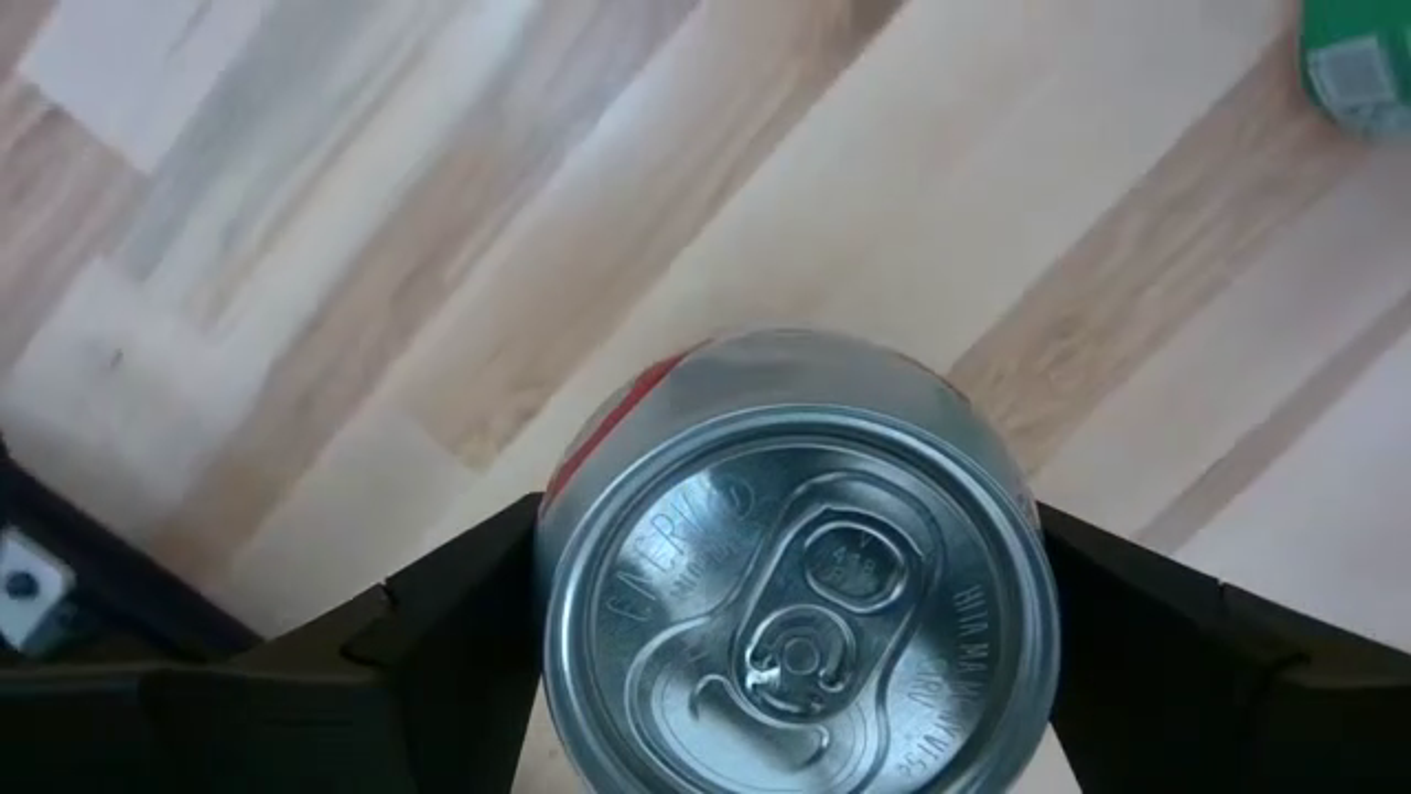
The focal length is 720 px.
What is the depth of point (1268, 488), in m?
0.259
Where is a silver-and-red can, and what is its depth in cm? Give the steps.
Location: (794, 596)
Opposite edges: (534, 561), (1048, 561)
Size in pixels = 1048 - 534 = 514 px
Physical size ≈ 6.3 cm
Depth = focal length * physical size / size in pixels = 720 * 6.3 / 514 = 8.8 cm
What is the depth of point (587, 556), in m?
0.088
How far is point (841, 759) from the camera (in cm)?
9.1
